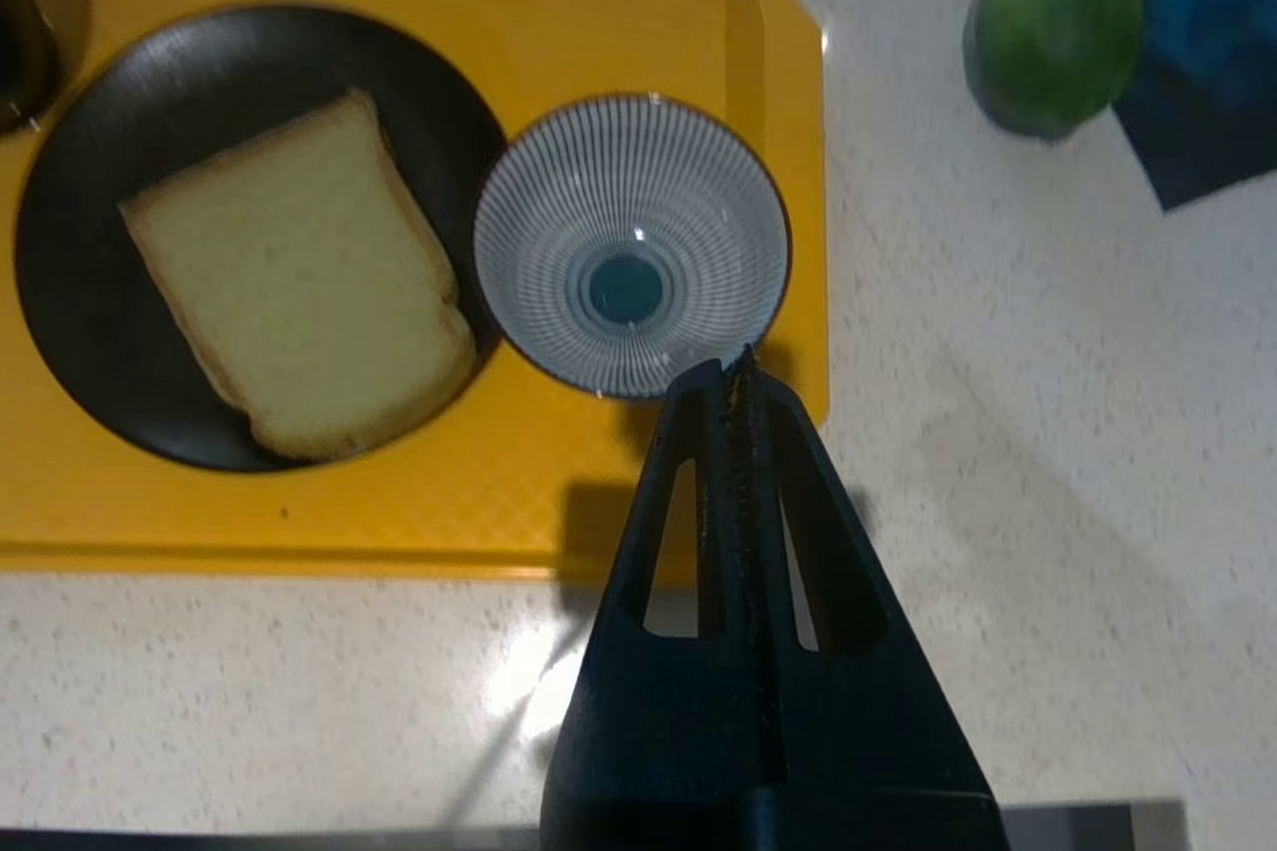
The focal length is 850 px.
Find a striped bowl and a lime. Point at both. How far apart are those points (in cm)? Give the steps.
Striped bowl: pixel (631, 243), depth ≈ 35.6 cm
Lime: pixel (1053, 41), depth ≈ 34.5 cm
Difference across the image ≈ 19.2 cm
Depth difference = 35.6 - 34.5 = 1.1 cm
Distance = √(difference across the image² + depth difference²) = √(19.2² + 1.1²) = 19.2 cm
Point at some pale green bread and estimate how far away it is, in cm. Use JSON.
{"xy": [300, 274], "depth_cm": 33.4}
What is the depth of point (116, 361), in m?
0.336
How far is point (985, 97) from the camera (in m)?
0.385
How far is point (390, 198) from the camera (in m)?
0.341
